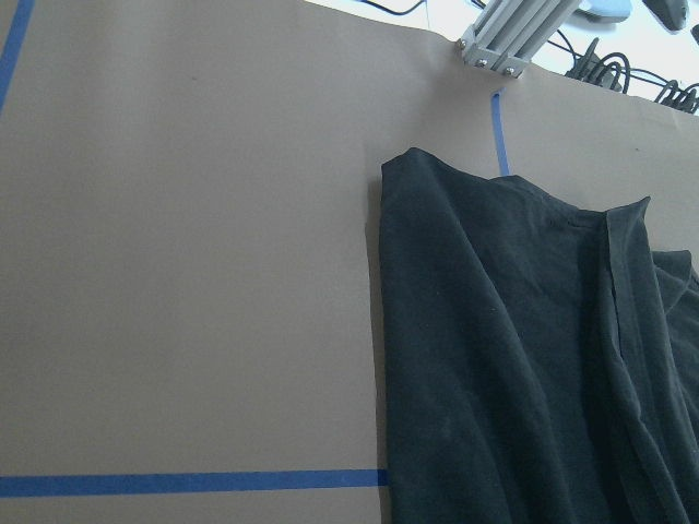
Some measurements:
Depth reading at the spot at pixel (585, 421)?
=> 39.2 centimeters
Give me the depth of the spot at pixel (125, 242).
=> 32.2 centimeters
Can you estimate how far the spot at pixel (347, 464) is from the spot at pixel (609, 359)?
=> 23.8 centimeters
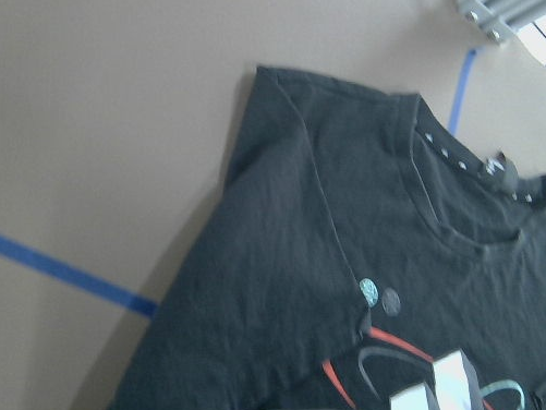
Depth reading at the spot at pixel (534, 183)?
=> 51.7 centimeters
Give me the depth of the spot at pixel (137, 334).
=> 30.4 centimeters
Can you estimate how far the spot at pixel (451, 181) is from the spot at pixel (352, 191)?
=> 11.2 centimeters
